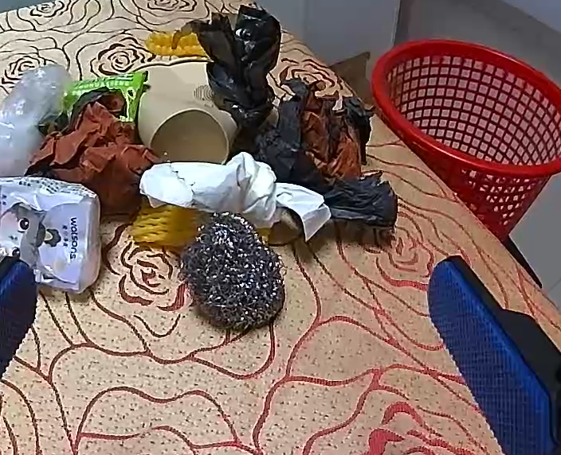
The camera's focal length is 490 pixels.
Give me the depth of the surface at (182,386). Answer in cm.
About 22.2 centimetres.

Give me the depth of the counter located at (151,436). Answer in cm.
About 20.5 centimetres.

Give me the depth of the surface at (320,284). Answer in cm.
About 26.7 centimetres.

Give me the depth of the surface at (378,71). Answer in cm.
About 41.9 centimetres.

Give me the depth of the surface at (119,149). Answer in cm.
About 24.6 centimetres.

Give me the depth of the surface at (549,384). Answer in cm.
About 7.2 centimetres.

